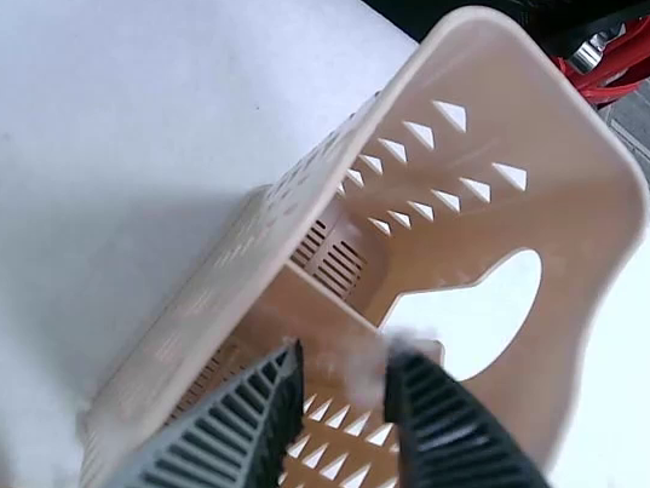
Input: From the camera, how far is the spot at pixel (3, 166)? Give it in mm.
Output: The depth is 198 millimetres.
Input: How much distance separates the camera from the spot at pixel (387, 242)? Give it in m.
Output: 0.231 metres.
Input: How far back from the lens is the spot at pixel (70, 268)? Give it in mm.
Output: The camera is 203 millimetres from the spot at pixel (70, 268).
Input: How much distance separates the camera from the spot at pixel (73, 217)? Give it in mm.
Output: I'd say 205 millimetres.
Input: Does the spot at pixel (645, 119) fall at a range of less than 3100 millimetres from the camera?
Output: yes
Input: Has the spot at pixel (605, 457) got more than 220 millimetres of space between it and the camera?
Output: yes
